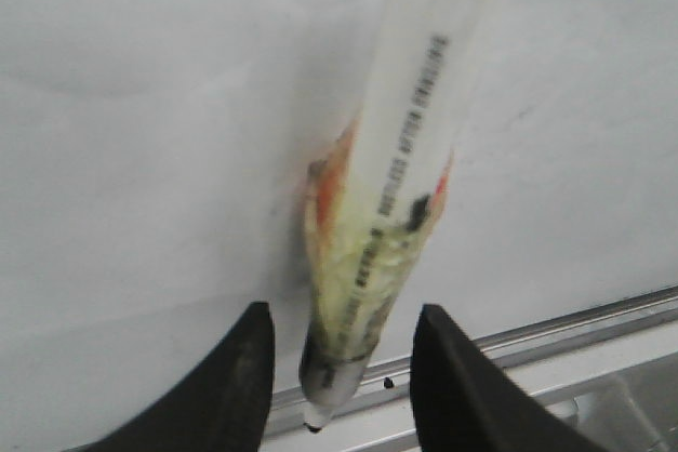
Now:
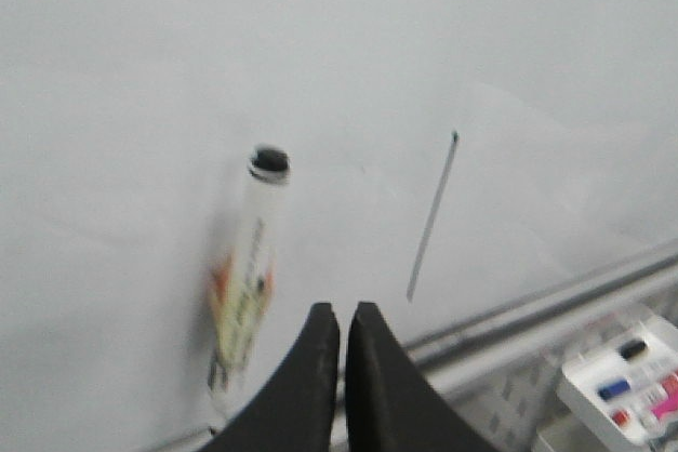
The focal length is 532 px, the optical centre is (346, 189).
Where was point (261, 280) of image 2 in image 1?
[420, 203]
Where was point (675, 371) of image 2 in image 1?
out of view
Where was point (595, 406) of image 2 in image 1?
out of view
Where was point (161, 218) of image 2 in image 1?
[168, 22]
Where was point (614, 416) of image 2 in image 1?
out of view
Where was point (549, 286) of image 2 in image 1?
out of view
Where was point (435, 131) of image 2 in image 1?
out of view
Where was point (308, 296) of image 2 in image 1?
[510, 222]
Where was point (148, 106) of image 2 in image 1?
out of view
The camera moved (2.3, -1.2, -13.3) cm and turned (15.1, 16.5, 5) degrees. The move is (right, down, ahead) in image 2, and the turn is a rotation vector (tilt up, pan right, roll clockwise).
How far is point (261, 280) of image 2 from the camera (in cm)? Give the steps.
In image 1: (420, 203)
Lens distortion: small
Corrected for the turn = (420, 203) rotated by (-15.1, -16.5, -5) degrees = (272, 349)
Parallax in y = 349 - 280 = 69 px
Pixels from centre = 349 - 189 = 160 px
Depth = (focal length × move down - pixels from centre × move ahead) / parallax = (532 × (-1.2) - 160 × (-13.3)) / 69 = (-638.4 - (-2128)) / 69 = 1489.6 / 69 = 21.6 cm
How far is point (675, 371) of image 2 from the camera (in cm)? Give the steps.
In image 1: out of view, so can't triangulate
Depth by eye ≈ 59.3 cm
